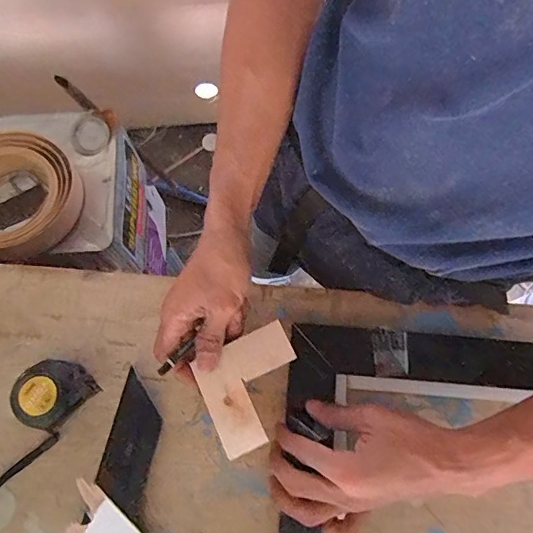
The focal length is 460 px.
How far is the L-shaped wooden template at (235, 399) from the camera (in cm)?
40.2
